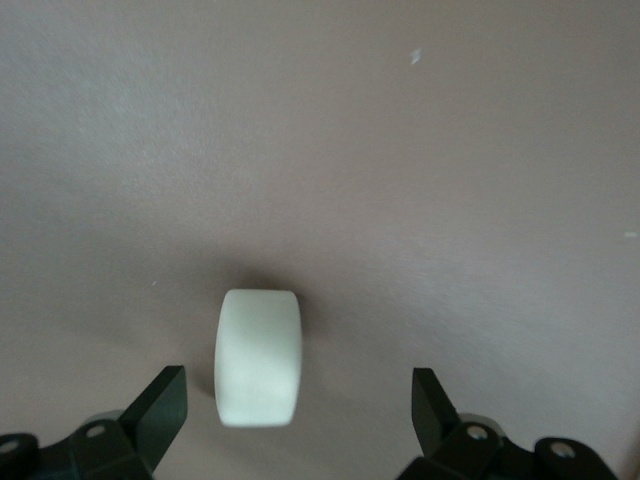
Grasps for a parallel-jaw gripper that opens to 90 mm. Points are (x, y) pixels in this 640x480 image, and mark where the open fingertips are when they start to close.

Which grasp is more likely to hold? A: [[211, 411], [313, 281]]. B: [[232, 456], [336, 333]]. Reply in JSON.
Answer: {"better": "A", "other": "slips"}

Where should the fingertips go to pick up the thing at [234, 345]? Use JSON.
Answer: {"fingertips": [[196, 345], [318, 345]]}

